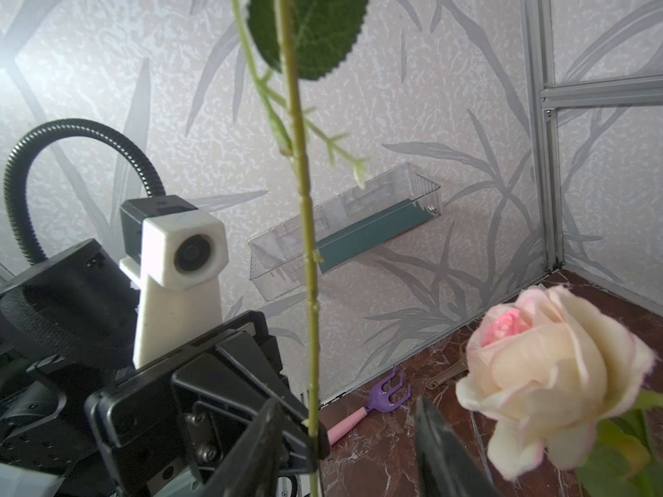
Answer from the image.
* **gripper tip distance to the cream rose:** 91 millimeters
